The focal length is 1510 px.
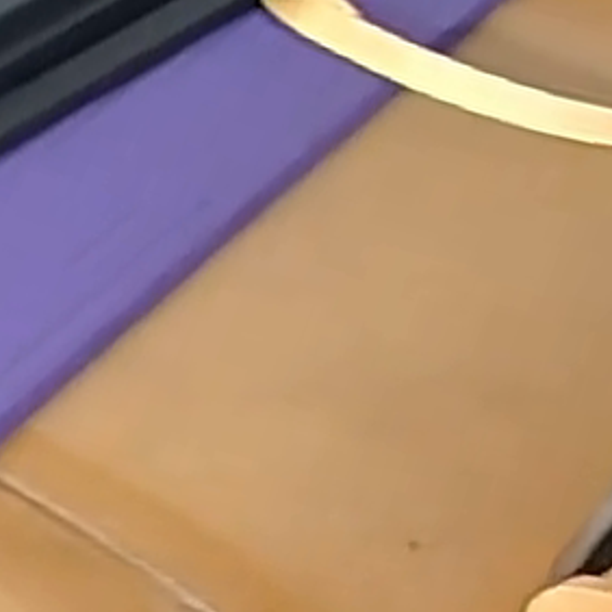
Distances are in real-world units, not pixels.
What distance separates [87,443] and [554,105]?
19.4cm

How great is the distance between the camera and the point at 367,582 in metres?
0.43

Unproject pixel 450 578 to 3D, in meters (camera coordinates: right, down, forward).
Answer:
(0.041, 0.077, 0.428)

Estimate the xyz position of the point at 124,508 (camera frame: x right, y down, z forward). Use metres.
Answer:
(-0.052, 0.059, 0.448)

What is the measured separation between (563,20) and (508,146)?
0.239ft

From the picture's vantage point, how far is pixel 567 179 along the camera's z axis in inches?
20.79

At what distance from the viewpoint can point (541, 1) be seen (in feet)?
1.93

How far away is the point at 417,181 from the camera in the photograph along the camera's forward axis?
53.4 cm

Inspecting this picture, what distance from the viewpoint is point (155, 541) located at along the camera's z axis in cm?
43.8

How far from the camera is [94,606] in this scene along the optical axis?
0.43 m

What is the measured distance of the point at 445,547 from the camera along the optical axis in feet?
1.42

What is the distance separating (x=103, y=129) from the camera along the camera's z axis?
0.56m

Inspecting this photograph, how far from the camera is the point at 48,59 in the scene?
582 mm

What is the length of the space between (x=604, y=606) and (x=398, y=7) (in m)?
0.28

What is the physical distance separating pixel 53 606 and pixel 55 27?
253 millimetres

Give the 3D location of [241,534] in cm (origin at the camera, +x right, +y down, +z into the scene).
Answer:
(-1.8, 6.5, 43.4)

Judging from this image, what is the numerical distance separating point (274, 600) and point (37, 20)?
27.6cm
